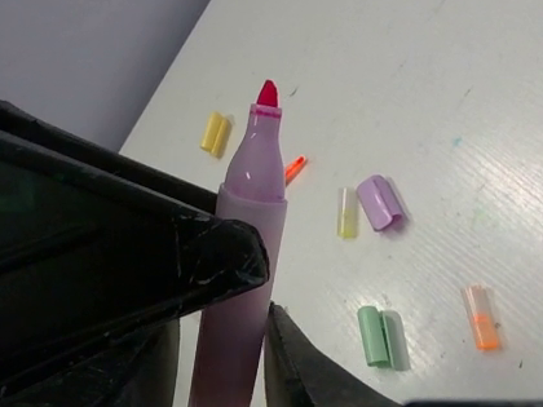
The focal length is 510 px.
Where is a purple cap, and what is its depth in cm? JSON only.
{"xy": [378, 199], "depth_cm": 37.5}
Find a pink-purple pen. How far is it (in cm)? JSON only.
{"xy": [251, 193], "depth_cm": 11.4}
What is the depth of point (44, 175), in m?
0.097
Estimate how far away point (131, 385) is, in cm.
9.2
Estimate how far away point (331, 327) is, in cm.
39.3
